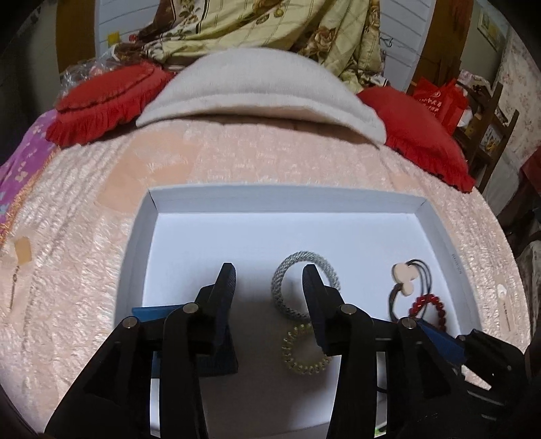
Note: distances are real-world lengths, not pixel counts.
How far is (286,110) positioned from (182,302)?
291mm

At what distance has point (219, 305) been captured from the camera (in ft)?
0.287

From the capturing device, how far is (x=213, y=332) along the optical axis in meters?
0.069

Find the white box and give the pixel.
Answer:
(447, 243)

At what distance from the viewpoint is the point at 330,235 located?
0.199m

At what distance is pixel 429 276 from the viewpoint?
18.4 centimetres

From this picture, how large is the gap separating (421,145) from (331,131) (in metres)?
0.218

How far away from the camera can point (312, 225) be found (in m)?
0.202

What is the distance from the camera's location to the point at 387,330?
6.2cm

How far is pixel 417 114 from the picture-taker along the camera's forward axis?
35.5 cm

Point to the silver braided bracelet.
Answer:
[287,297]

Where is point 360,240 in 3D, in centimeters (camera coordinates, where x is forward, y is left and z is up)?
(20.0, -9.6, -2.0)

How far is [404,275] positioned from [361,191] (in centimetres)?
10.0

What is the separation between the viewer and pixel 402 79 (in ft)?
2.638

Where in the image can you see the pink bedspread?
(84,236)

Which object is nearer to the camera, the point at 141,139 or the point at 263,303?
the point at 263,303

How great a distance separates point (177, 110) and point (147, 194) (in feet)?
0.619

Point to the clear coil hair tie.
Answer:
[304, 351]

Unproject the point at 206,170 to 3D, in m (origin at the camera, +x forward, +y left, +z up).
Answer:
(0.235, 0.073, 0.060)

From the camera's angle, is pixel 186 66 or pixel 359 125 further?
pixel 186 66

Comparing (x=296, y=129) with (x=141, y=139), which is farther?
(x=296, y=129)
